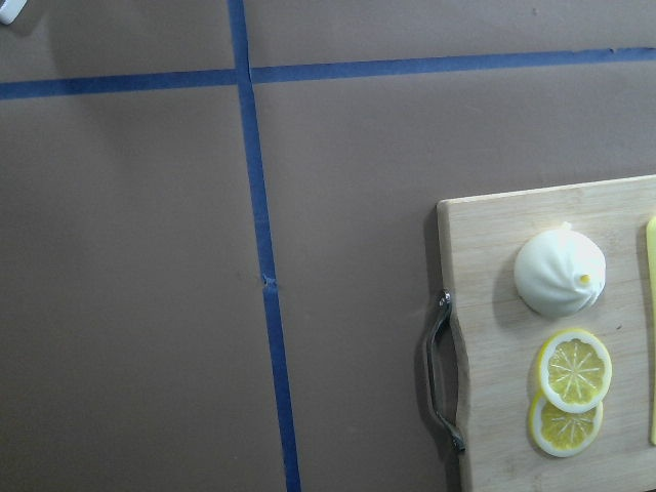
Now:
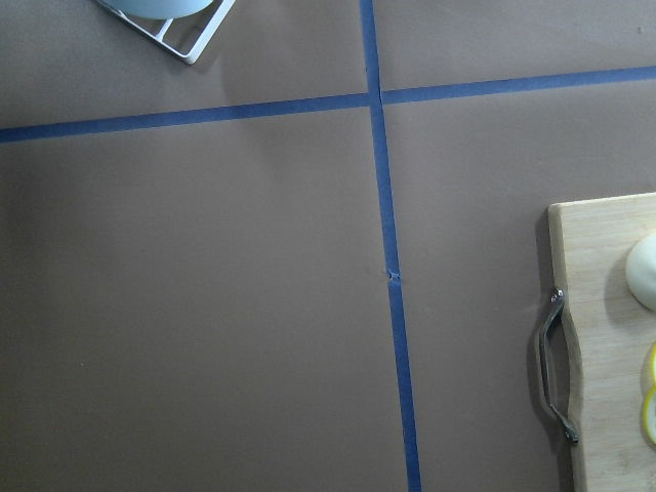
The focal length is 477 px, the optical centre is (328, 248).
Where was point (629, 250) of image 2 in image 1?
[518, 250]
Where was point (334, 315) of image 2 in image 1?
[200, 328]
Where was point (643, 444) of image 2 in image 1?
[528, 448]
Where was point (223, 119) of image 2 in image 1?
[54, 95]
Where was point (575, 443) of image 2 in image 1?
[462, 451]
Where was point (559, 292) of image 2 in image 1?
[446, 296]
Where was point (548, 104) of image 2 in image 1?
[438, 89]
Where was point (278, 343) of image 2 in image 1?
[133, 364]
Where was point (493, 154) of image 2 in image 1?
[379, 144]
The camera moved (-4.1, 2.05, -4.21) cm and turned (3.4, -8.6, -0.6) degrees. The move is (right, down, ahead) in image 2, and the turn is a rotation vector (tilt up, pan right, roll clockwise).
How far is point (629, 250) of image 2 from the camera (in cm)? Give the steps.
In image 1: (518, 250)
Lens distortion: small
Corrected for the turn = (518, 250) rotated by (-3.4, 8.6, 0.6) degrees = (607, 282)
Parallax in y = 282 − 250 = 32 px
Pixels from centre = 282 − 248 = 34 px
Depth = (focal length × move down − pixels from centre × move ahead) / parallax = (477 × 2.05 − 34 × (-4.21)) / 32 = (977.85 − (-143.14)) / 32 = 1120.99 / 32 = 35.0 cm
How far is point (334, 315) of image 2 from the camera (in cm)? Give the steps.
In image 1: (200, 328)
Lens distortion: small
Corrected for the turn = (200, 328) rotated by (-3.4, 8.6, 0.6) degrees = (272, 354)
Parallax in x = 272 − 334 = -62 px
Pixels from centre = 272 − 328 = -56 px
Depth = (focal length × move right − pixels from centre × move ahead) / parallax = (477 × (-4.1) − (-56) × (-4.21)) / (-62) = (-1955.7 − 235.76) / (-62) = -2191.46 / (-62) = 35.3 cm
